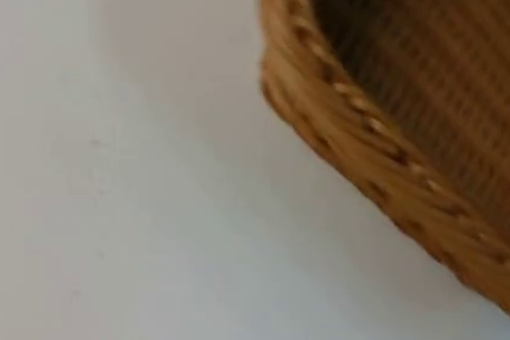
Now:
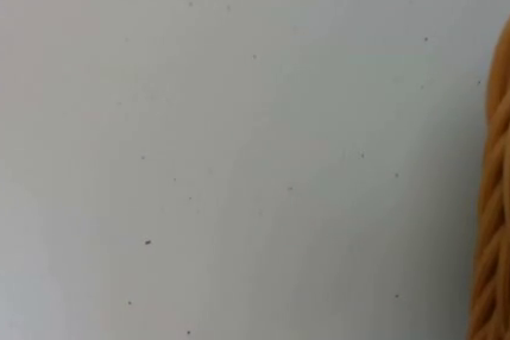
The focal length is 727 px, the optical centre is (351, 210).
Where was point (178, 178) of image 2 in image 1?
[107, 86]
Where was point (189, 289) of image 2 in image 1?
[152, 167]
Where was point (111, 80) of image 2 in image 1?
[24, 28]
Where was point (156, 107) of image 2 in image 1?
[66, 37]
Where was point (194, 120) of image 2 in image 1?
[100, 39]
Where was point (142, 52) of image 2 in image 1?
[39, 1]
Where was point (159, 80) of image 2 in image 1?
[60, 17]
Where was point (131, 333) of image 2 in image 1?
[119, 210]
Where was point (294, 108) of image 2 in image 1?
[179, 8]
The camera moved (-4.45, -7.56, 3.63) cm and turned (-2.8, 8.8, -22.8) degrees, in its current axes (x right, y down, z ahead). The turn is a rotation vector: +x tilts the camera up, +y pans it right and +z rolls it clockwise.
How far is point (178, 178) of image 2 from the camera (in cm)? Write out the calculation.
Same point in image 1: (107, 86)
Lens distortion: small
With the camera's turn undone = (107, 86) rotated by (2.8, -8.8, 22.8) degrees = (55, -73)
Disparity in y = -73 - 178 = -251 px
Pixels from centre = -73 - 210 = -283 px
Depth = (focal length · move down - pixels from centre · move ahead) / disparity = (727 · (-7.56) - (-283) · 3.63) / (-251) = (-5496.12 - (-1027.29)) / (-251) = -4468.83 / (-251) = 17.8 cm
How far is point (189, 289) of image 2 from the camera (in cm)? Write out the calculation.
Same point in image 1: (152, 167)
Lens distortion: small
With the camera's turn undone = (152, 167) rotated by (2.8, -8.8, 22.8) degrees = (69, 28)
Disparity in y = 28 - 289 = -261 px
Pixels from centre = 28 - 210 = -182 px
Depth = (focal length · move down - pixels from centre · move ahead) / disparity = (727 · (-7.56) - (-182) · 3.63) / (-261) = (-5496.12 - (-660.66)) / (-261) = -4835.46 / (-261) = 18.5 cm
